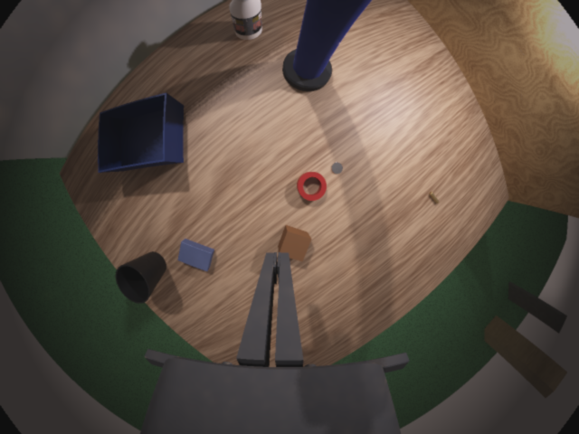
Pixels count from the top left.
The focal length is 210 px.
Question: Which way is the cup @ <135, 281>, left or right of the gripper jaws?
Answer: Left, no doubt.

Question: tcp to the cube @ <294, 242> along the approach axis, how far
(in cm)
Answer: Looks like 17 cm.

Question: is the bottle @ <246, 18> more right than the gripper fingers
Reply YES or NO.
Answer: NO

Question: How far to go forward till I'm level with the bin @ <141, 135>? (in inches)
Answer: Estimated 9 in.

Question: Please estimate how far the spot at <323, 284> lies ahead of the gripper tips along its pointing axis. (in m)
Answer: About 0.19 m, forward only.

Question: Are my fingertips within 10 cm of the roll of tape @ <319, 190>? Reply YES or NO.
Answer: NO

